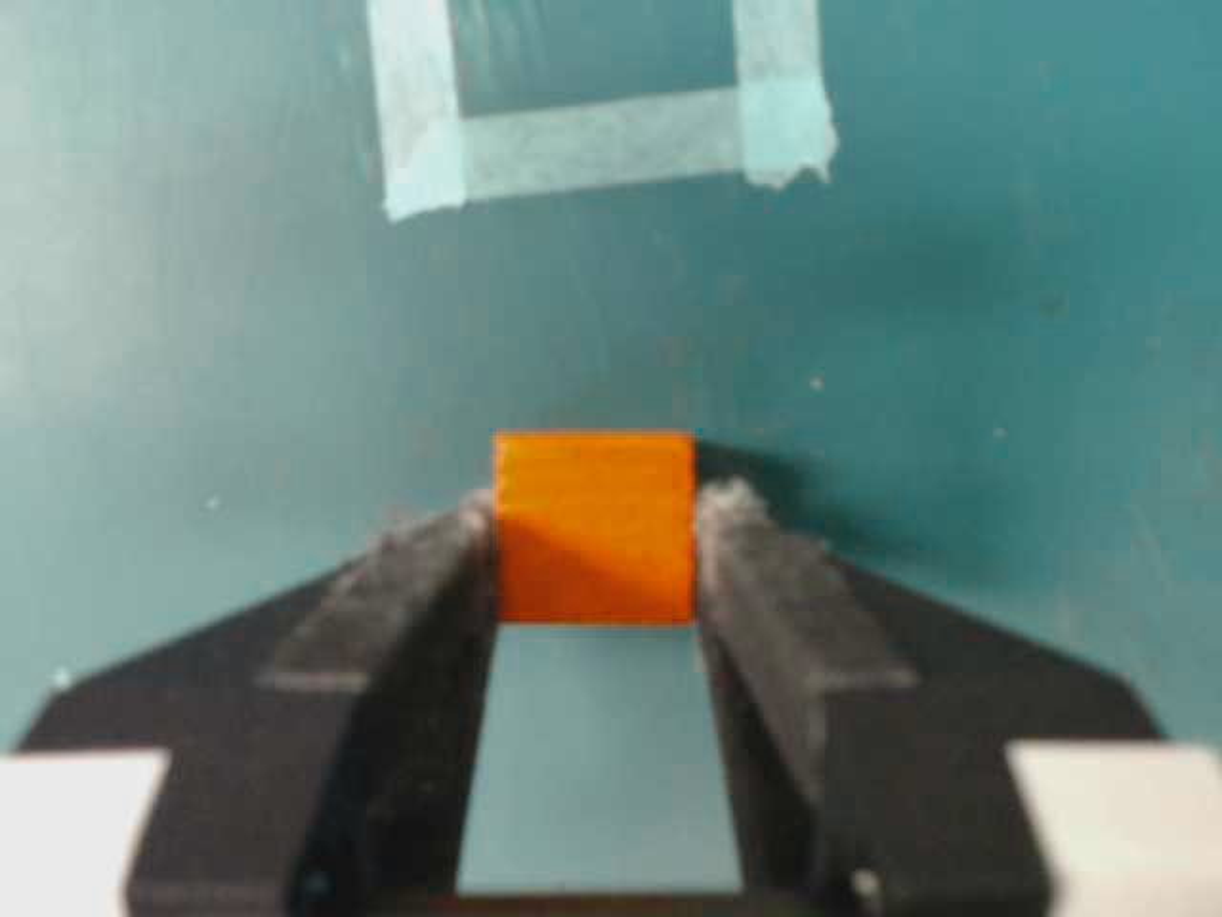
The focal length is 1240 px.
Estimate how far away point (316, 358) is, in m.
0.179
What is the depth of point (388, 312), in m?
0.178
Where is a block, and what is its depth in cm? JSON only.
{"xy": [594, 526], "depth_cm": 15.3}
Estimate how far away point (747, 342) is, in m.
0.176
